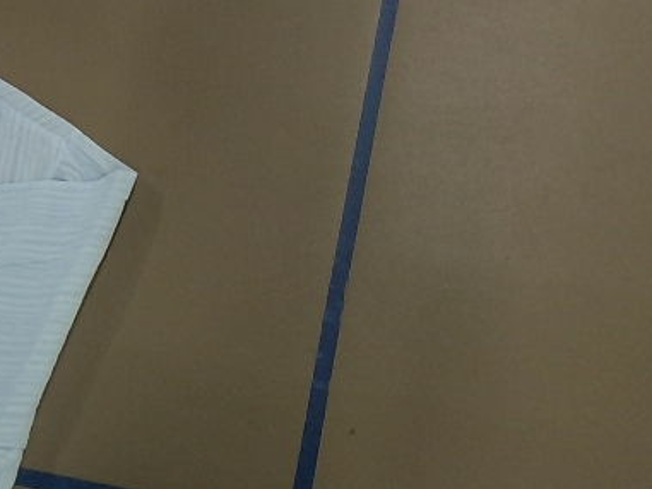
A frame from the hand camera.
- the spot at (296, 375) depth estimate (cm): 43.4
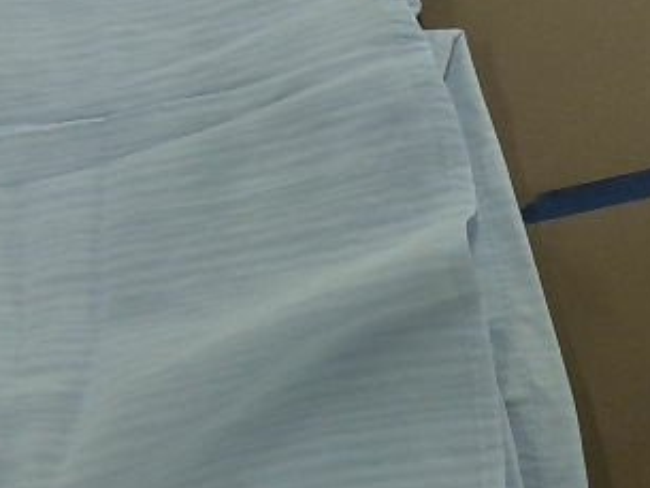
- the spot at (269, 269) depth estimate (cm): 36.0
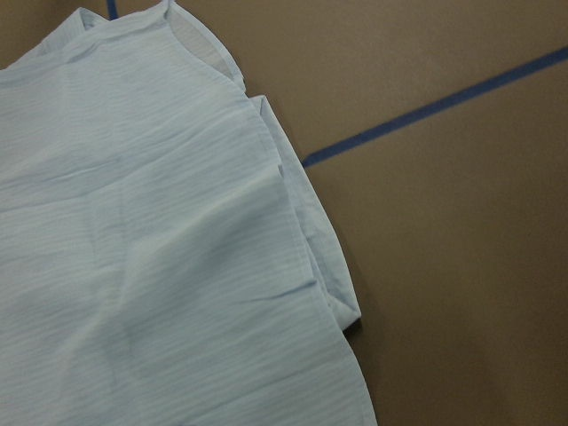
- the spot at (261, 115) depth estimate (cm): 35.0
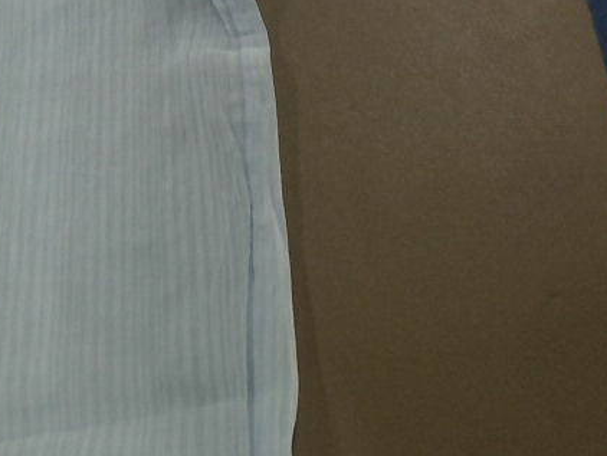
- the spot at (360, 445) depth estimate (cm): 22.1
